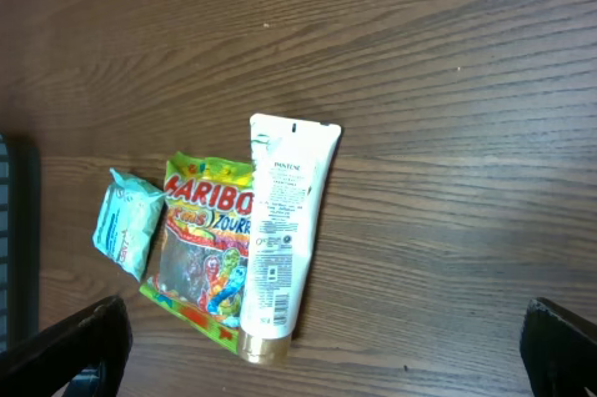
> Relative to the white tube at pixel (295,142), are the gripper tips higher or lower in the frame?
lower
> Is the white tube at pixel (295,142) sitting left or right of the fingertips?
left
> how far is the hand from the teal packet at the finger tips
406 mm
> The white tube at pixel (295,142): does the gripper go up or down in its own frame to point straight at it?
down
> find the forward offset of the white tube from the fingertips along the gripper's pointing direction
252 mm
